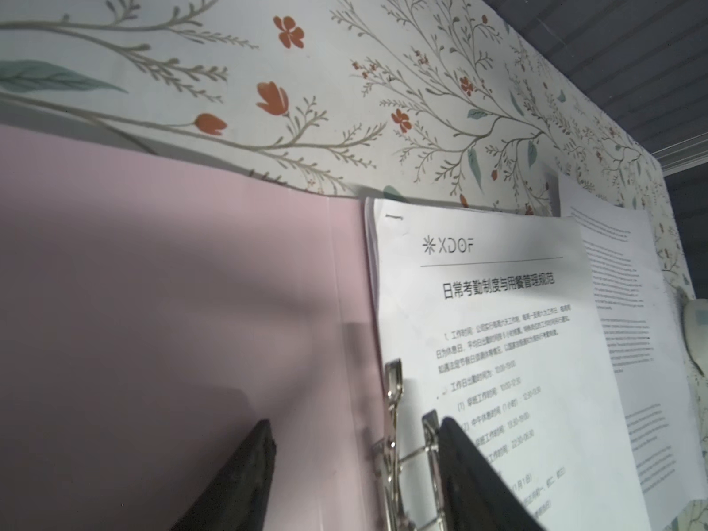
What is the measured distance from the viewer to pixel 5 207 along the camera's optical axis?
0.08m

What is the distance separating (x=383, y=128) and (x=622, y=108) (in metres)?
0.54

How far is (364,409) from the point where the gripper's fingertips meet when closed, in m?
0.04

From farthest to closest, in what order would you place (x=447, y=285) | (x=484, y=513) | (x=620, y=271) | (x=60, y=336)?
1. (x=620, y=271)
2. (x=447, y=285)
3. (x=60, y=336)
4. (x=484, y=513)

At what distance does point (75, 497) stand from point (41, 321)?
0.148 feet

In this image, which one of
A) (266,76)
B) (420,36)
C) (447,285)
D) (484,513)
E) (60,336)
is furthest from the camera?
(420,36)

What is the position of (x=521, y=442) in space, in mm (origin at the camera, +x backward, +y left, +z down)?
(-173, -98, 96)

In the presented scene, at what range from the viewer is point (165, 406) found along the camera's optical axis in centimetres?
9.3

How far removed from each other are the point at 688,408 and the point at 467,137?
1.415ft

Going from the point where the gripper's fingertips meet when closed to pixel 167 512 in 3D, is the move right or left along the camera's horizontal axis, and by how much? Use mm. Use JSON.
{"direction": "left", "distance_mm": 55}

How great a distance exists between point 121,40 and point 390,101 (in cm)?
12.9

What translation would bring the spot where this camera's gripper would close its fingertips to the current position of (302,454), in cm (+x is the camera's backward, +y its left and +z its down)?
(-1.8, 1.9, 1.5)

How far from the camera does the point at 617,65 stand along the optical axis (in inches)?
15.87

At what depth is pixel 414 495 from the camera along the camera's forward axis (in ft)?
0.43

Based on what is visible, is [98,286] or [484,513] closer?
[484,513]

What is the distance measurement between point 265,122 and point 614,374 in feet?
1.06

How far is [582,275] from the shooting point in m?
0.25

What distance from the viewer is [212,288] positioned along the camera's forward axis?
0.350 feet

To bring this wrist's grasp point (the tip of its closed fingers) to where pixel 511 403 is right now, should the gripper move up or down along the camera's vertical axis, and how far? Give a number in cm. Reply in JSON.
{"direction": "down", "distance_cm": 2.5}

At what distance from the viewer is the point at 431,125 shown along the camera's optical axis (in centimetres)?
19.6

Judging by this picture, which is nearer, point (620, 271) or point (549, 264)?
point (549, 264)

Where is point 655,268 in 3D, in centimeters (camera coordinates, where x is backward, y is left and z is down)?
(-39.7, -40.4, 0.4)

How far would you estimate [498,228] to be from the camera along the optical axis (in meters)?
0.20

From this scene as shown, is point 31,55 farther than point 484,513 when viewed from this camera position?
Yes

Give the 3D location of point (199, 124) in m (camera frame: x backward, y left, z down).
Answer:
(-0.116, 0.060, -0.051)

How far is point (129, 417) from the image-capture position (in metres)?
0.09
